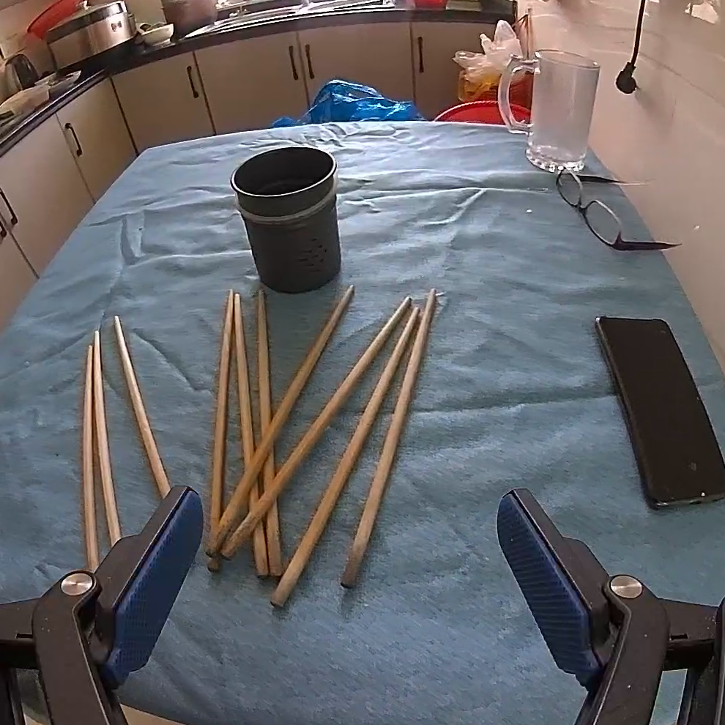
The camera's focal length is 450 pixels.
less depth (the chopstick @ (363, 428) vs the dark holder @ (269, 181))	the chopstick
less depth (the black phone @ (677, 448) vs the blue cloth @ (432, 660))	the blue cloth
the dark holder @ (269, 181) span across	7.1 centimetres
